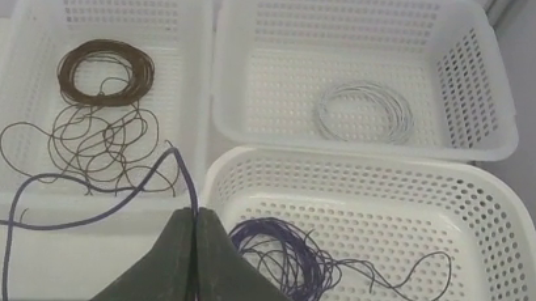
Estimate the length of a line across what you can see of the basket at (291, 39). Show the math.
Real span ≈ 35.8 cm
Edge pixels: (216, 57), (507, 81)
Span in pixels = √((507 - 216)² + (81 - 57)²) = 292 px
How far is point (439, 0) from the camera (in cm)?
69.7
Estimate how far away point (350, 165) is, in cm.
59.8
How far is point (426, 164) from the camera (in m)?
0.58
